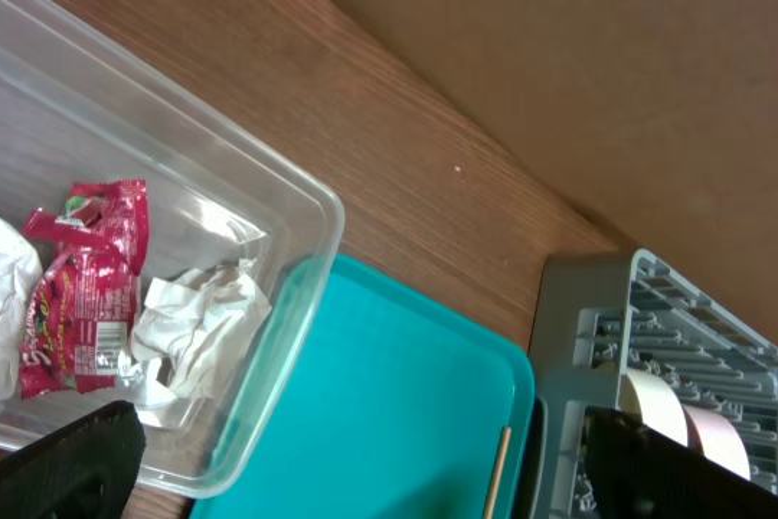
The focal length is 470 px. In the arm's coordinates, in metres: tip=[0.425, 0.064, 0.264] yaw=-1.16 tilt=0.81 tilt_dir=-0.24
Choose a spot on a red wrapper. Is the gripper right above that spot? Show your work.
Red wrapper: at (84, 307)
Going straight down, the gripper lands at: (159, 361)
Gap right in the image ≈ -0.046 m
Gap up in the image ≈ 0.033 m
Image right, in the arm's axes = (cos(yaw), sin(yaw)) = (cos(-1.16), sin(-1.16)) = (0.399, -0.917)
Image up, in the arm's axes = (-sin(yaw), cos(yaw)) = (0.917, 0.399)
Move = gap right * image right + gap up * image up = -0.046 * (0.399, -0.917) + 0.033 * (0.917, 0.399) = (0.012, 0.055) m
Goal = tip + move = (0.425, 0.064) + (0.012, 0.055) = (0.437, 0.119) m
Length of the move = sqrt(0.012^2 + 0.055^2) = 0.056 m
Lined up (within 0.02 m)? 0.056 >= 0.02, so no
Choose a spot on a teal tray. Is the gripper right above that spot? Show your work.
Teal tray: at (411, 384)
Going straight down, the gripper lands at: (159, 361)
Gap right in the image ≈ 0.220 m
Gap up in the image ≈ -0.027 m
Image right, in the arm's axes = (cos(yaw), sin(yaw)) = (cos(-1.16), sin(-1.16)) = (0.399, -0.917)
Image up, in the arm's axes = (-sin(yaw), cos(yaw)) = (0.917, 0.399)
Move = gap right * image right + gap up * image up = 0.220 * (0.399, -0.917) + (-0.027) * (0.917, 0.399) = (0.063, -0.213) m
Goal = tip + move = (0.425, 0.064) + (0.063, -0.213) = (0.488, -0.149) m
Length of the move = sqrt(0.063^2 + (-0.213)^2) = 0.222 m
Lined up (within 0.02 m)? 0.222 >= 0.02, so no
